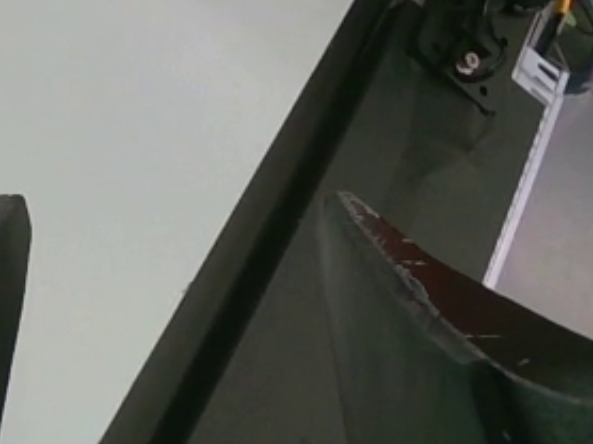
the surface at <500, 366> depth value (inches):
3.2
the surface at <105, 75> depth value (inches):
15.3
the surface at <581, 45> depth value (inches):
22.9
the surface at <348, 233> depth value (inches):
5.3
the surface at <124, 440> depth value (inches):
14.8
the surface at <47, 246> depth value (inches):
14.3
